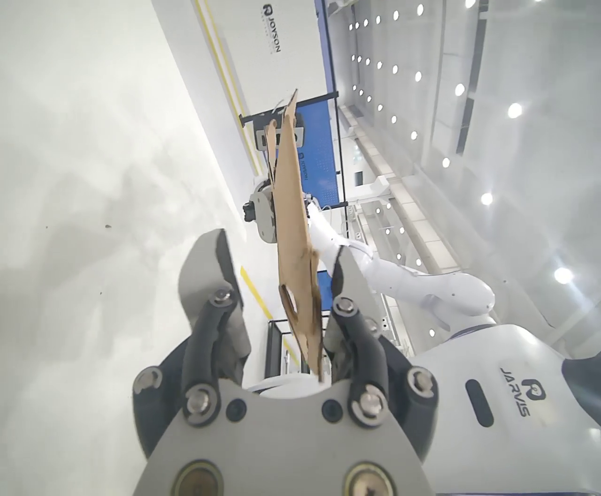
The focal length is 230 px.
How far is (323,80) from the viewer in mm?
2293

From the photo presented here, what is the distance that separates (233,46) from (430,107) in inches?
191.12

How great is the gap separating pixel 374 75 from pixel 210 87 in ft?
20.757

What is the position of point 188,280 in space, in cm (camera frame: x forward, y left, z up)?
(9.6, 4.2, -1.2)

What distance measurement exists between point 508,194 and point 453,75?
2579 millimetres

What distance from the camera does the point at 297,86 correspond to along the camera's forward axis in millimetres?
2335

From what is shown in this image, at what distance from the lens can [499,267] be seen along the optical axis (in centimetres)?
415.1

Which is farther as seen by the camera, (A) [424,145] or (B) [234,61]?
(A) [424,145]

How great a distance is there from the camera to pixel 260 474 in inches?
1.83

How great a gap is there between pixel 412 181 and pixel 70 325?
7.121 metres

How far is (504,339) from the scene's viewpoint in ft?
1.240

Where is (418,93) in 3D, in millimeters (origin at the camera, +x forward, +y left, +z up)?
(5101, -3124, 3774)

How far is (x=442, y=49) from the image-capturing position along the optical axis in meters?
4.161

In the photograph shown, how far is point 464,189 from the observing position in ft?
15.100

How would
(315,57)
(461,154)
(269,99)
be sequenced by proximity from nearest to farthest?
(315,57)
(269,99)
(461,154)

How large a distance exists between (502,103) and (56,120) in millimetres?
5524

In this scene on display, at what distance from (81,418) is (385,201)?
733.6 cm

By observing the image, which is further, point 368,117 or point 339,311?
point 368,117

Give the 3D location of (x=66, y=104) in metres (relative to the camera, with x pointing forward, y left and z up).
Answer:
(0.207, 0.225, 0.151)

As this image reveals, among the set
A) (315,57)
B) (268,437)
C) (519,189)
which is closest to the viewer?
(268,437)

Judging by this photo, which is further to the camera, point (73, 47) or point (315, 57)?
point (315, 57)

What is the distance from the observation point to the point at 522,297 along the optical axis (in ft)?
12.429

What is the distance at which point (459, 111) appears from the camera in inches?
166.87
